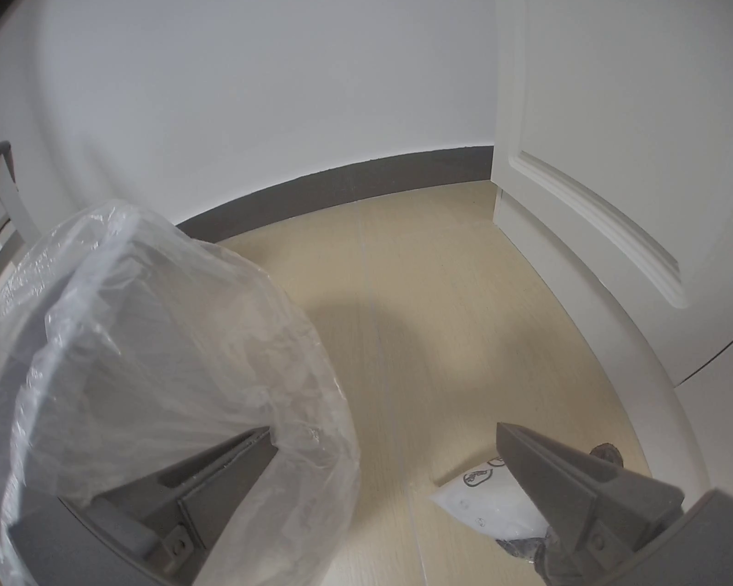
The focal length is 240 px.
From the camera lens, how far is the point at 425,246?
0.41 meters

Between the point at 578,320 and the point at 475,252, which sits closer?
the point at 578,320

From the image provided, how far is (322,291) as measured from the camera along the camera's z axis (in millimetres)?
385

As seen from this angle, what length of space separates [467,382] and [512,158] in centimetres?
32.5

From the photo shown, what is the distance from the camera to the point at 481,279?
1.102 feet

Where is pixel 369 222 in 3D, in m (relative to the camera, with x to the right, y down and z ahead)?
(0.007, -0.152, 0.504)

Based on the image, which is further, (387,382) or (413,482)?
(387,382)

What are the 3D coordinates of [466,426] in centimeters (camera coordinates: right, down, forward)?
(10.1, 13.5, 20.6)

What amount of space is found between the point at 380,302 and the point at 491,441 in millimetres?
227

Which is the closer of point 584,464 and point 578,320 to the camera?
point 584,464

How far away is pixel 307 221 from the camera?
56.7 centimetres

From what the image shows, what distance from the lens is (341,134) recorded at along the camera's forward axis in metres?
0.48

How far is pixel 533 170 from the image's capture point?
0.26 m

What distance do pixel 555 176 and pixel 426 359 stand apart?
0.28 meters

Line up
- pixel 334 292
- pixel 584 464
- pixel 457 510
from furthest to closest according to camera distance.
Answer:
1. pixel 334 292
2. pixel 457 510
3. pixel 584 464

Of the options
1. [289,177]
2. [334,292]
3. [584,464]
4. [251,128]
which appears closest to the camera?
[584,464]

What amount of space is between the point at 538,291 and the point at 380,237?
29.5 cm

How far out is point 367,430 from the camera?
0.743 feet

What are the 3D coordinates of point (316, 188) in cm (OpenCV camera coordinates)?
(-12.3, -25.4, 55.5)

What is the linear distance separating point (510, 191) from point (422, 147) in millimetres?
282

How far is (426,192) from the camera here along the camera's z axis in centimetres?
55.9

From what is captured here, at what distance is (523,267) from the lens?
33.6cm

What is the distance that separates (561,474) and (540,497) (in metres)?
0.02
